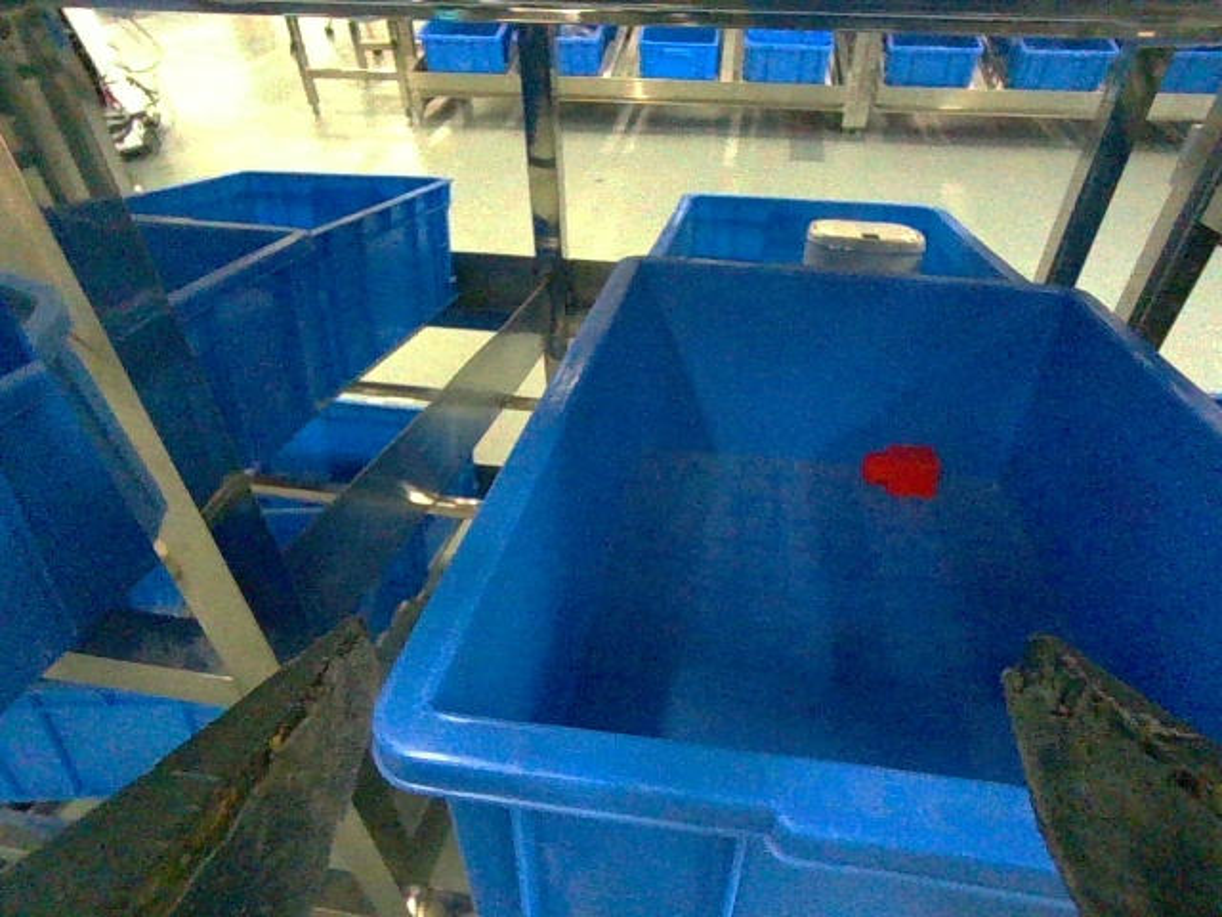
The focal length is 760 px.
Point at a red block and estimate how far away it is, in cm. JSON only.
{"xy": [902, 472], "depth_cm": 63.3}
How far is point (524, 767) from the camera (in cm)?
20.7
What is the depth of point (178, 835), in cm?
6.3
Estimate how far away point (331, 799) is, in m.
0.086
